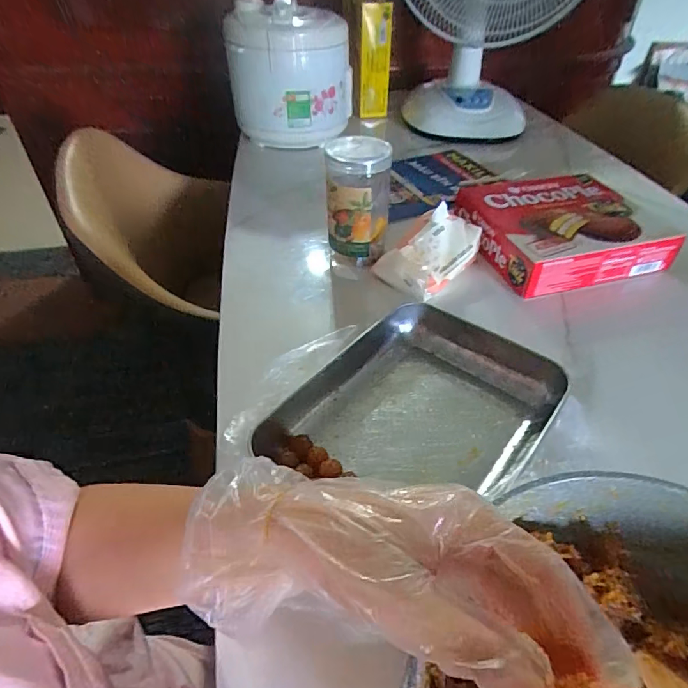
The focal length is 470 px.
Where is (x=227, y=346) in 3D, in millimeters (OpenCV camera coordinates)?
(-166, 3, 677)

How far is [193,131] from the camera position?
115.0 centimetres

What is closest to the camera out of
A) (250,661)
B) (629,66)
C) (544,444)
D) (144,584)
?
(144,584)

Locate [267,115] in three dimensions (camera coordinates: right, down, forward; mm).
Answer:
(-150, -454, 925)

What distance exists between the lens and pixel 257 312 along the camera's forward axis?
66.5cm

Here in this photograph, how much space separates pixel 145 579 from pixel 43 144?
55.92 inches

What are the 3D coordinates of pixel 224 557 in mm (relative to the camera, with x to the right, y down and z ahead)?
(-61, 109, 245)

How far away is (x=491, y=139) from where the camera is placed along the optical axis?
0.997 meters

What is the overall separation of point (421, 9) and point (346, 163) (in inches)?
20.74

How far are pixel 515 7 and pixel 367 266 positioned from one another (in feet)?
1.974

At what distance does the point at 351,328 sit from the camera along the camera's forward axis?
0.482 meters

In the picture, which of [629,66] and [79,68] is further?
[629,66]

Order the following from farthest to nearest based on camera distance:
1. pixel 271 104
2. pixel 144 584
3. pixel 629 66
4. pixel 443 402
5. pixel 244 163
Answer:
1. pixel 629 66
2. pixel 244 163
3. pixel 271 104
4. pixel 443 402
5. pixel 144 584

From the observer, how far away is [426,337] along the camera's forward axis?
0.512 m

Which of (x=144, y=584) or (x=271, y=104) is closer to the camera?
(x=144, y=584)

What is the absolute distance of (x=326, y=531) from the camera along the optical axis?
21.2cm

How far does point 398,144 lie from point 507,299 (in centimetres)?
58.5

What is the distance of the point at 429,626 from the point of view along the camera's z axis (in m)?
0.185

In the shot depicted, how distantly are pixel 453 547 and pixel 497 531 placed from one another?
0.021 meters

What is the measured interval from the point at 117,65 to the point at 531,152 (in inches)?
37.33

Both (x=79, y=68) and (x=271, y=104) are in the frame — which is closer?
(x=271, y=104)

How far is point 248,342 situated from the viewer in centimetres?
67.8

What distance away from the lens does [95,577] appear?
28.8cm
